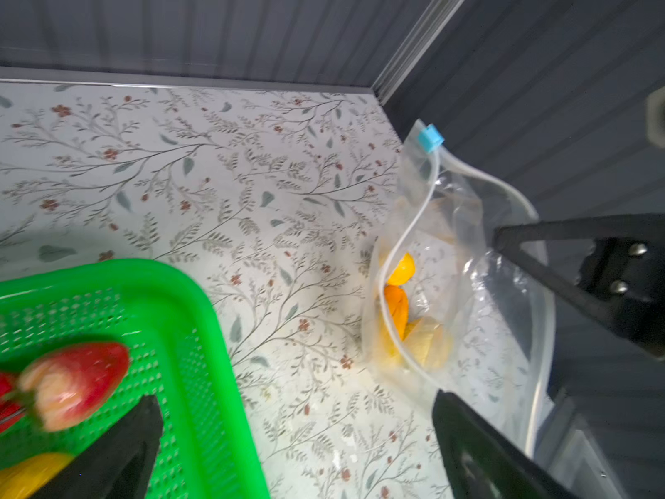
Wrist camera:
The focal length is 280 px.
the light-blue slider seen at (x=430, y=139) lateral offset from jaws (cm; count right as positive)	+8.6
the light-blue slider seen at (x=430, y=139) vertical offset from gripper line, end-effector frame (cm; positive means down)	-6.7
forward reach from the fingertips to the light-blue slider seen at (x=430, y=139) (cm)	12.5
